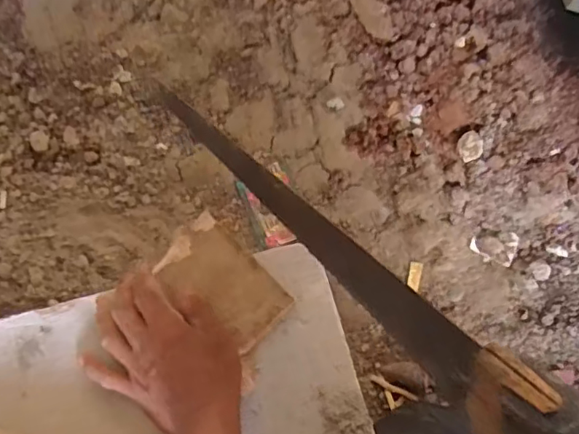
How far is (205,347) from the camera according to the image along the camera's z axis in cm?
42.3

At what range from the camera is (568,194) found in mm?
690

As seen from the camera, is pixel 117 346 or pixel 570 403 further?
pixel 117 346

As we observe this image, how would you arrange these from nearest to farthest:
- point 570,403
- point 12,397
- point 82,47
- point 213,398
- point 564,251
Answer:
point 570,403
point 213,398
point 12,397
point 564,251
point 82,47

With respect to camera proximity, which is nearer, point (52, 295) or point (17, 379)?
point (17, 379)

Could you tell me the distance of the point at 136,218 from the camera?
0.764 meters

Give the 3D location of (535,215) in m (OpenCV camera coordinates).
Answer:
(0.313, -0.001, 0.700)

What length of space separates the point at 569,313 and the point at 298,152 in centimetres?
40.3

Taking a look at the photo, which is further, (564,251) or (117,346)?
(564,251)

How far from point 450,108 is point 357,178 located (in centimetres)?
15.4

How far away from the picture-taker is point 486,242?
0.701 meters

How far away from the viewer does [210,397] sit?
402 mm

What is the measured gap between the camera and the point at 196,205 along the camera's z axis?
2.507ft

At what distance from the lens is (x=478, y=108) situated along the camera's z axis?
722mm

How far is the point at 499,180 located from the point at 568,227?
0.335 feet

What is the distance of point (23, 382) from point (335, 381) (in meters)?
0.247

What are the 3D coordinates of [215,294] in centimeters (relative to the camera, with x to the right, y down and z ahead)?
(-6.2, 6.5, 47.2)

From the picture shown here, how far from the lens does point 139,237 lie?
0.753 metres

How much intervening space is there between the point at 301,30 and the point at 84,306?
49.4 centimetres

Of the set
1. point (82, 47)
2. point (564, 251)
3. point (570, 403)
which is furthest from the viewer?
point (82, 47)

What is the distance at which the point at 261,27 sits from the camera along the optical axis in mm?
819

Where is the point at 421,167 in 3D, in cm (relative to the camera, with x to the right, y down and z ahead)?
(17.4, -6.6, 73.4)

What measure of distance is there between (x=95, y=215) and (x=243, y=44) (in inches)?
12.80
